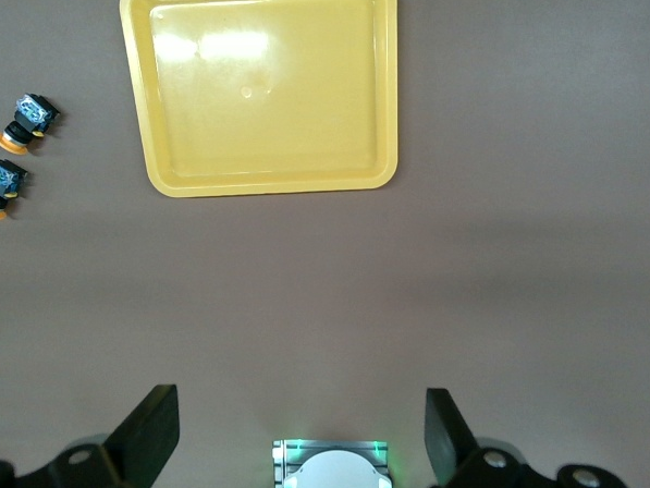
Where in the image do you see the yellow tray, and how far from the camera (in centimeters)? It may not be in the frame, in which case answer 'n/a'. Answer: (x=266, y=181), 57.6 cm
